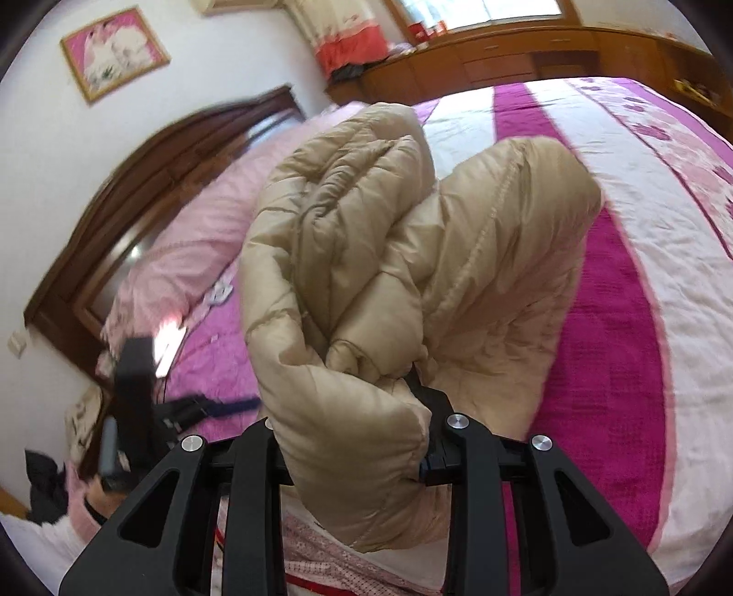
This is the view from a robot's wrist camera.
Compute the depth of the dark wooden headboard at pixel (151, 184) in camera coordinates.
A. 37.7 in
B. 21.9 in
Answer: A. 37.7 in
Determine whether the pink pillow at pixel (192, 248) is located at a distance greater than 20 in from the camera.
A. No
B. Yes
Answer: B. Yes
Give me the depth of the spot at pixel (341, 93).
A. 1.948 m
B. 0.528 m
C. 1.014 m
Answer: A. 1.948 m
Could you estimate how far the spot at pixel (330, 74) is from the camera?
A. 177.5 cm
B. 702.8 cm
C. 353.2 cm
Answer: A. 177.5 cm
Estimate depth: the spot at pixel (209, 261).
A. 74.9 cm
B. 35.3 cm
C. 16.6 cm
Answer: A. 74.9 cm
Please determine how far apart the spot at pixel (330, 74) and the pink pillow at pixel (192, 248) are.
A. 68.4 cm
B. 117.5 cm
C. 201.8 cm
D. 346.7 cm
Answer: C. 201.8 cm
